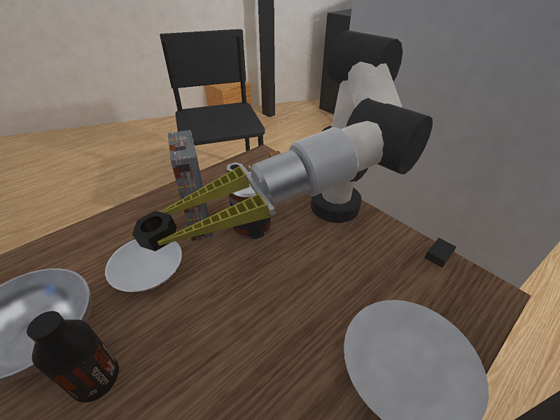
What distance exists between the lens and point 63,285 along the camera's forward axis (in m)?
0.472

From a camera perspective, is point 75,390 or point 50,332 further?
point 75,390

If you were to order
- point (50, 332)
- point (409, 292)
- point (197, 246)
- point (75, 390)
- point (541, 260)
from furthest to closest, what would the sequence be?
point (541, 260)
point (197, 246)
point (409, 292)
point (75, 390)
point (50, 332)

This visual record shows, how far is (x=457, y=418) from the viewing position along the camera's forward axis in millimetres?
350

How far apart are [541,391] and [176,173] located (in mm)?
1407

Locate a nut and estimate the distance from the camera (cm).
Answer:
(151, 225), 35.3 cm

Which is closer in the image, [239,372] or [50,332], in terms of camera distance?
[50,332]

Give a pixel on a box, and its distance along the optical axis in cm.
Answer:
(187, 175), 49.2 cm

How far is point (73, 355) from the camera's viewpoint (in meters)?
0.323

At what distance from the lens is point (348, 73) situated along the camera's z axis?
1.534 feet

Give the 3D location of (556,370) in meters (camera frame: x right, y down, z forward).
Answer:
(1.013, 0.588, 1.125)

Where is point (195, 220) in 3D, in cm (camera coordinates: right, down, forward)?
(-15.2, 1.8, 55.3)

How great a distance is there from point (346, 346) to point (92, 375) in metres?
0.307

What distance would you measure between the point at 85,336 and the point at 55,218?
5.836ft

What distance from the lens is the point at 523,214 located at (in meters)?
0.764

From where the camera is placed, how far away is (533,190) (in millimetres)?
725

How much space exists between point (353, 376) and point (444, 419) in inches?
4.18

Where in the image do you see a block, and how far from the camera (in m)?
(440, 252), 0.539 m

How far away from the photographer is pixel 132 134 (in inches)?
100.07

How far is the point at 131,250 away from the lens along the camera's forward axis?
542mm

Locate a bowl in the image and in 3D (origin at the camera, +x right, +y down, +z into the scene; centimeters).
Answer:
(142, 267), at (-23.7, 9.8, 53.0)
